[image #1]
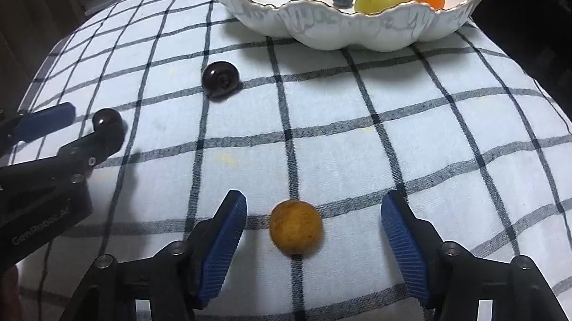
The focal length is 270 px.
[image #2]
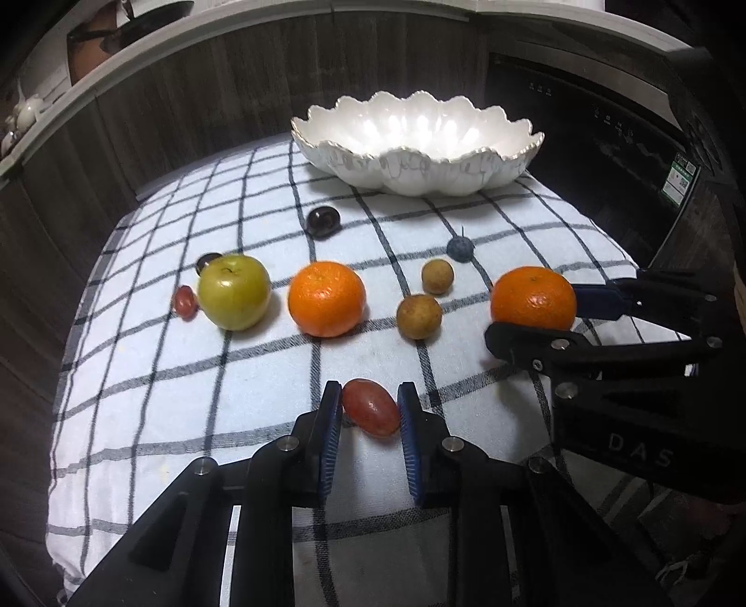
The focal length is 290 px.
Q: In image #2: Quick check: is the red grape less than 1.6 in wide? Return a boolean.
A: True
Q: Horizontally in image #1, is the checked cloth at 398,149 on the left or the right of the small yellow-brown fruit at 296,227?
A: right
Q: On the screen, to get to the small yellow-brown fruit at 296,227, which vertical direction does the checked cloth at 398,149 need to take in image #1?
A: down
